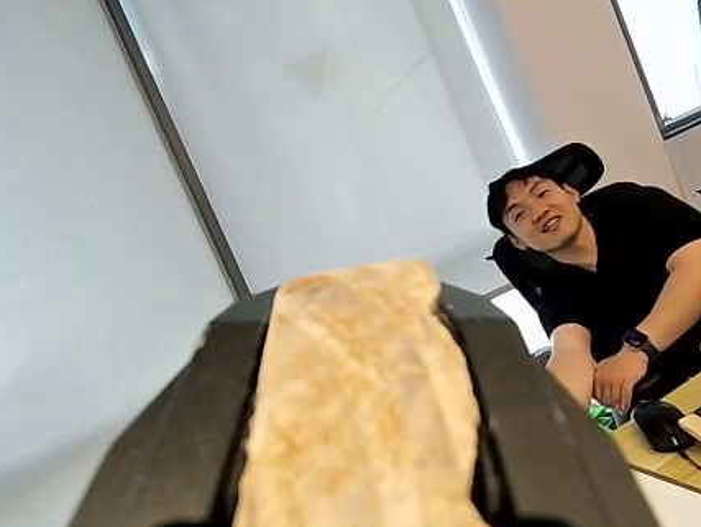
Between the point at <40, 297> and the wooden bar near <361, 449>, the more distant from the lens is the point at <40, 297>.
Comparing the point at <558, 40> and the point at <130, 324>, the more distant object is the point at <558, 40>.
The distance between the lens and the point at <250, 233> is 1.58 meters.
From the viewpoint of this photo, the point at <270, 54> is 1.64 meters away.
